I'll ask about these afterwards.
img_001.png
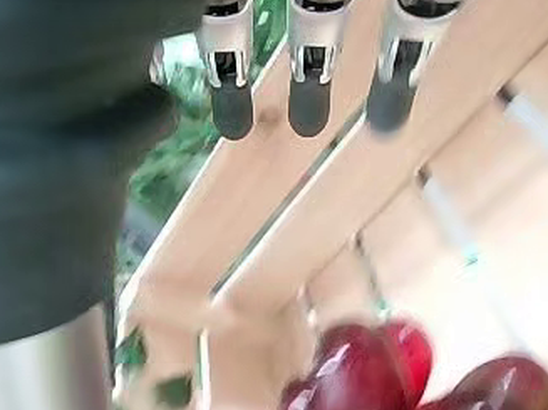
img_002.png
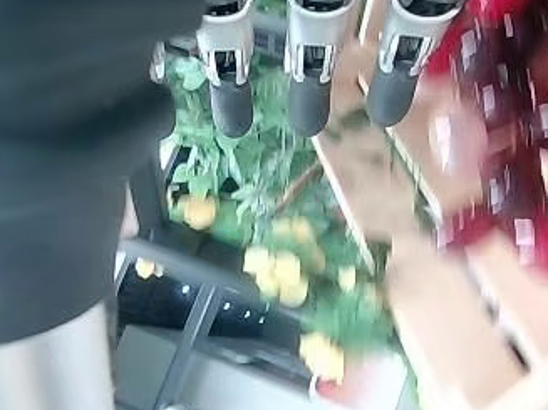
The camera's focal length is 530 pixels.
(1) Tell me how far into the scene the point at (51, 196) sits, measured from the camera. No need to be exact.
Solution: 6 cm
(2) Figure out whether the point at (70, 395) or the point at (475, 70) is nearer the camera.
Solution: the point at (70, 395)
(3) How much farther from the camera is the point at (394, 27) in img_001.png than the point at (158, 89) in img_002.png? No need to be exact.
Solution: 8 cm
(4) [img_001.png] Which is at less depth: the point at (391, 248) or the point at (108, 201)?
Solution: the point at (108, 201)
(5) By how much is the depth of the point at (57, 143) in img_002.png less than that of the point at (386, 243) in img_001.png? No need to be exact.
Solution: 37 cm
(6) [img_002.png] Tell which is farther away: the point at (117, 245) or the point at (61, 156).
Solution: the point at (117, 245)
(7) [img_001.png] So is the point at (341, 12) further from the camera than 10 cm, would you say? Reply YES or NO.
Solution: YES
